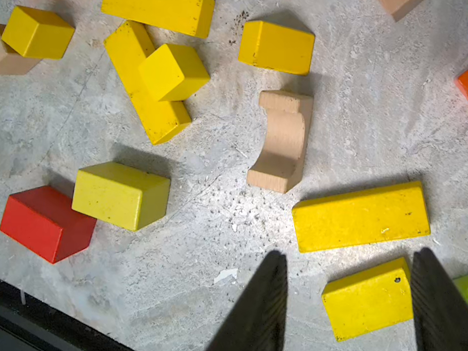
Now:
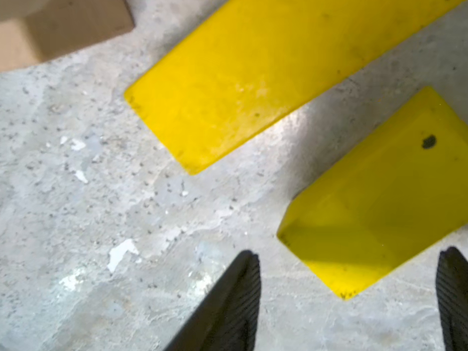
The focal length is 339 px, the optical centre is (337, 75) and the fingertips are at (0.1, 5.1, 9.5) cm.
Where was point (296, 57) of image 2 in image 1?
[363, 228]
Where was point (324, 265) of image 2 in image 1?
[336, 319]
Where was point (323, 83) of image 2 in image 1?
[369, 240]
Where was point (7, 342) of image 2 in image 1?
[114, 301]
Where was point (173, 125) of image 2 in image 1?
[305, 229]
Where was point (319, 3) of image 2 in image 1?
[377, 214]
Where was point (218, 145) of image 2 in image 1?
[318, 245]
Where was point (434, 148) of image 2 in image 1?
[399, 283]
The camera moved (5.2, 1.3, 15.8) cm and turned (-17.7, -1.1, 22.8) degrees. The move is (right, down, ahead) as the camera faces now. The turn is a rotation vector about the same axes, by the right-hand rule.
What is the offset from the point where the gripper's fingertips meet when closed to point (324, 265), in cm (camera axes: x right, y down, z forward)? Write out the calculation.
Same point in image 1: (336, 319)
Lens distortion: small, but non-square pixels can throw off triangulation
Estimated depth ~ 10.0 cm
Right of the camera ~ -0.4 cm
Down from the camera ~ 5.2 cm
Offset = (right, down, depth) - fingertips = (-0.4, 5.2, 10.0) - (0.1, 5.1, 9.5) = (-0.5, 0.1, 0.5) cm
If I closed now, would that point be between the fingertips? yes
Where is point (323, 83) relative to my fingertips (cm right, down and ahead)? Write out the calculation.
Same point in image 1: (369, 240)
Lens distortion: small, but non-square pixels can throw off triangulation
Estimated depth ~ 8.3 cm
Right of the camera = (x - centre x) * depth / focal length = (323 - 337) * 8.3 / 339 = -0.3 cm
Down from the camera = (y - centre y) * depth / focal length = (83 - 75) * 8.3 / 339 = 0.2 cm
Offset = (right, down, depth) - fingertips = (-0.3, 0.2, 8.3) - (0.1, 5.1, 9.5) = (-0.4, -4.9, -1.2) cm
If I closed now, would that point be between the fingertips? no
